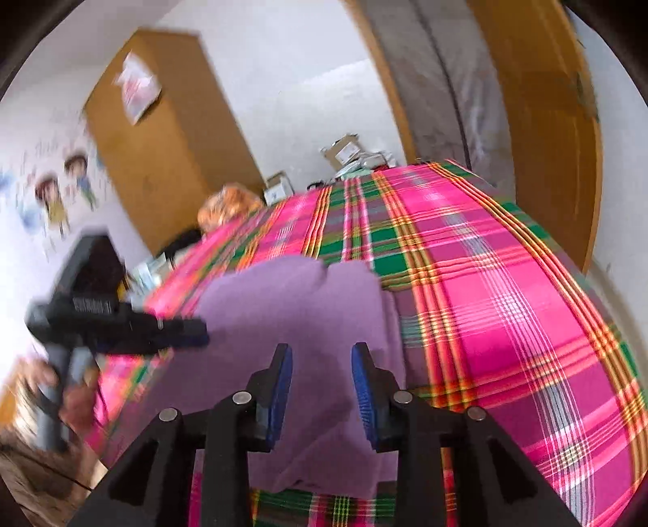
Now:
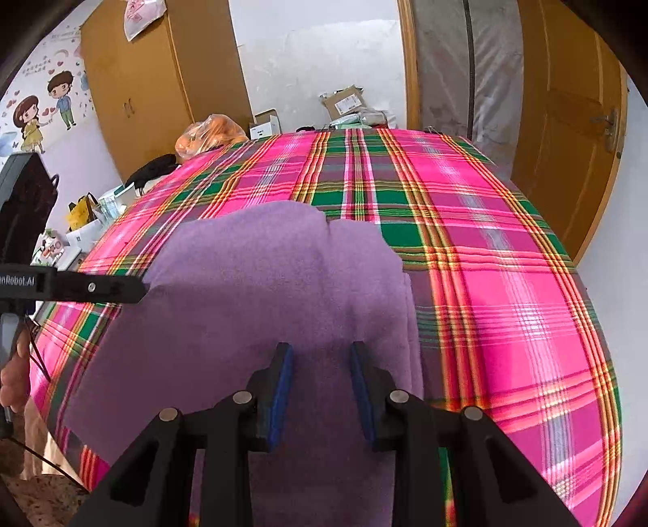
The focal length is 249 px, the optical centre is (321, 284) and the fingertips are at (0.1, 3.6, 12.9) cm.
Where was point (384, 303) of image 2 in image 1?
[370, 320]
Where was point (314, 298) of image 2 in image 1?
[313, 325]
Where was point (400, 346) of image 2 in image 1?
[383, 351]
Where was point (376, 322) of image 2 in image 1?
[363, 335]
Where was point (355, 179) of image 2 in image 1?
[353, 226]
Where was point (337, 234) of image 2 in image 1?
[332, 272]
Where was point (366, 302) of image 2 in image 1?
[355, 321]
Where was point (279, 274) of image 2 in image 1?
[286, 309]
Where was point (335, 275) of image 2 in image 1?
[330, 304]
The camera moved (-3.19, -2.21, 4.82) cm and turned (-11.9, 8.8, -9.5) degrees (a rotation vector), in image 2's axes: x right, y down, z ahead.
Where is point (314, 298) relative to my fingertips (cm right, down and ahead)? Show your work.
Same point in image 1: (313, 325)
Lens distortion: small
Without the rotation = (313, 325) rotated by (11.9, -8.8, 9.5) degrees = (272, 268)
Parallax in x = 272 − 314 = -42 px
Pixels from centre = 272 − 321 = -49 px
Depth = (focal length × move right − pixels from centre × move ahead) / parallax = (249 × (-3.19) − (-49) × 4.82) / (-42) = (-794.31 − (-236.18)) / (-42) = -558.13 / (-42) = 13.3 cm
Right of the camera = (x − centre x) × depth / focal length = (314 − 321) × 13.3 / 249 = -0.4 cm
Down from the camera = (y − centre y) × depth / focal length = (298 − 284) × 13.3 / 249 = 0.7 cm
Offset = (right, down, depth) − fingertips = (-0.4, 0.7, 13.3) − (0.1, 3.6, 12.9) = (-0.5, -2.9, 0.4) cm
Between the fingers? no
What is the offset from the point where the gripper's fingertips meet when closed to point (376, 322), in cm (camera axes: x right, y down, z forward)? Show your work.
Same point in image 1: (363, 335)
Lens distortion: small
Without the rotation = (363, 335) rotated by (11.9, -8.8, 9.5) degrees = (319, 285)
Parallax in x = 319 − 376 = -57 px
Pixels from centre = 319 − 321 = -2 px
Depth = (focal length × move right − pixels from centre × move ahead) / parallax = (249 × (-3.19) − (-2) × 4.82) / (-57) = (-794.31 − (-9.64)) / (-57) = -784.67 / (-57) = 13.8 cm
Right of the camera = (x − centre x) × depth / focal length = (376 − 321) × 13.8 / 249 = 3.0 cm
Down from the camera = (y − centre y) × depth / focal length = (322 − 284) × 13.8 / 249 = 2.1 cm
Offset = (right, down, depth) − fingertips = (3.0, 2.1, 13.8) − (0.1, 3.6, 12.9) = (2.9, -1.5, 0.9) cm
Between the fingers? maybe
